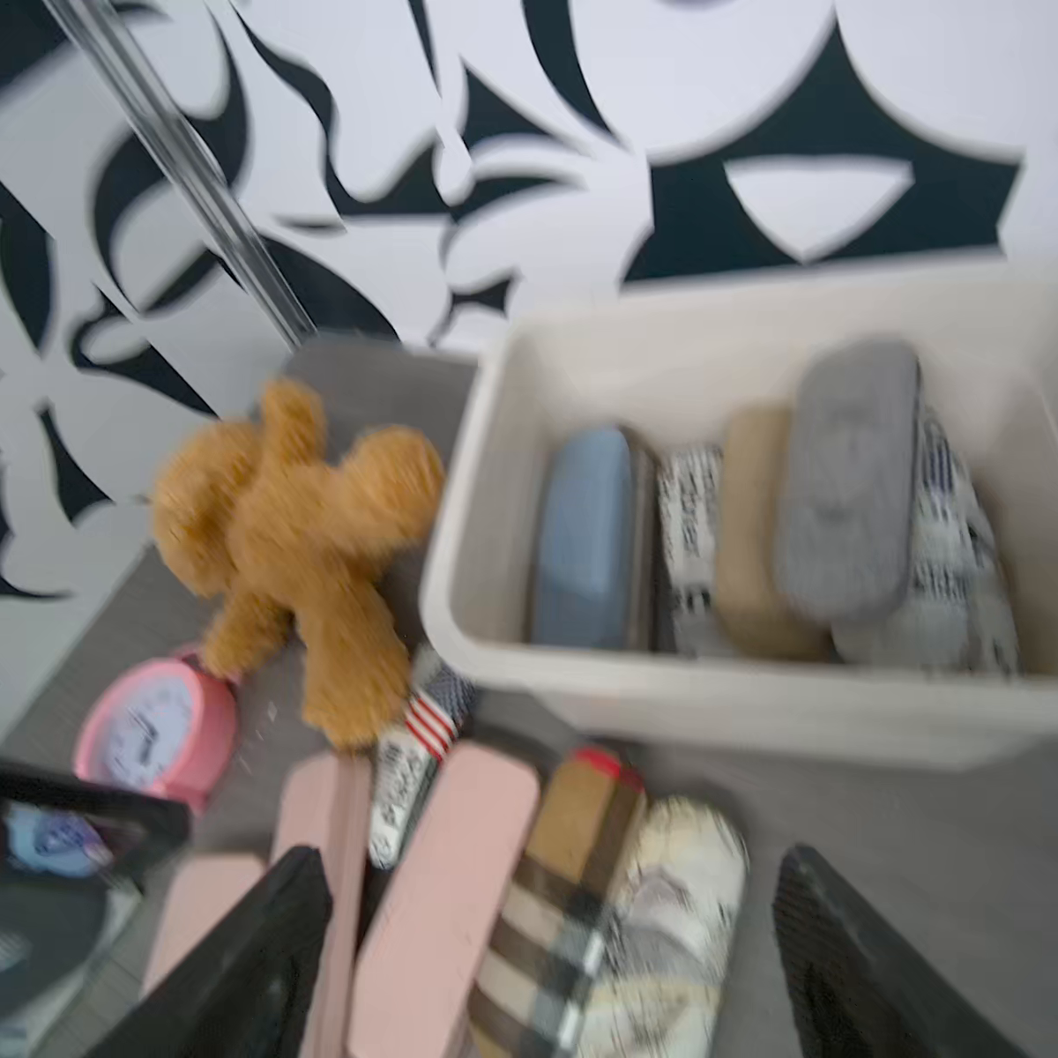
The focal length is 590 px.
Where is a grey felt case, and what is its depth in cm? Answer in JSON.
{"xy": [848, 486], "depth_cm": 29.0}
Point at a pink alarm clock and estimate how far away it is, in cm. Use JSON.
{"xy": [155, 733], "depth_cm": 45.0}
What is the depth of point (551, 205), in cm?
49.9
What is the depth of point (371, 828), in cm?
37.0
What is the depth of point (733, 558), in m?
0.32
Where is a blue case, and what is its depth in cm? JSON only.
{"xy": [582, 541], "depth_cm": 35.6}
